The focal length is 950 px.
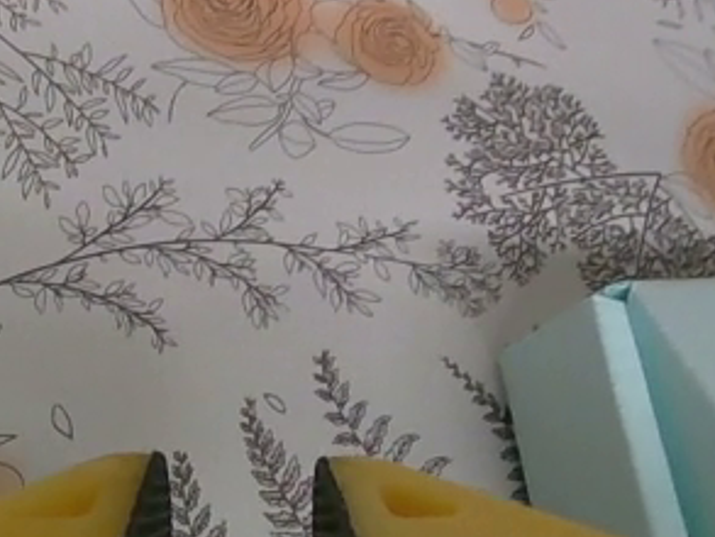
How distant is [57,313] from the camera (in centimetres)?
18.7

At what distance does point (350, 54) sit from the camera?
0.783 feet

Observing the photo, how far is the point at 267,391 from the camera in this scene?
0.198 metres

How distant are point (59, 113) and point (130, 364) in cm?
5.9

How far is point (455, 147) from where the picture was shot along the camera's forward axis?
0.240 meters

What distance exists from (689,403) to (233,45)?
127mm

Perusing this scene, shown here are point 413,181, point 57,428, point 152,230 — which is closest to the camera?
point 57,428

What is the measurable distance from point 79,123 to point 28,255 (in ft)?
0.110

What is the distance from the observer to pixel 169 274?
19.9cm

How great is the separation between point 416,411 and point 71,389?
2.85 inches

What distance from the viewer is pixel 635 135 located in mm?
264

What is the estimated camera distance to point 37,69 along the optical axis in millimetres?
204

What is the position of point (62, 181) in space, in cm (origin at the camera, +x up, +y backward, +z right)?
(1.8, -19.7, -6.3)

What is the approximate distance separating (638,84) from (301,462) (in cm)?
14.8

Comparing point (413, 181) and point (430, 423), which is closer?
point (430, 423)

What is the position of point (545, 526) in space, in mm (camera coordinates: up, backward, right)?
(-20, -79, 14)

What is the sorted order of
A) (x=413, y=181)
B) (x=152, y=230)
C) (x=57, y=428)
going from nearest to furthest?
1. (x=57, y=428)
2. (x=152, y=230)
3. (x=413, y=181)

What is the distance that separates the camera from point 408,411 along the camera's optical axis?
0.209m

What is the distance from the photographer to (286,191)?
217mm

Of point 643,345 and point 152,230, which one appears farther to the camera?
point 152,230

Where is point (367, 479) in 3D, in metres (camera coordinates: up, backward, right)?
(-0.018, -0.088, 0.001)

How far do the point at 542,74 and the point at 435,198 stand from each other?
0.055 metres

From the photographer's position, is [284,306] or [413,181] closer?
[284,306]
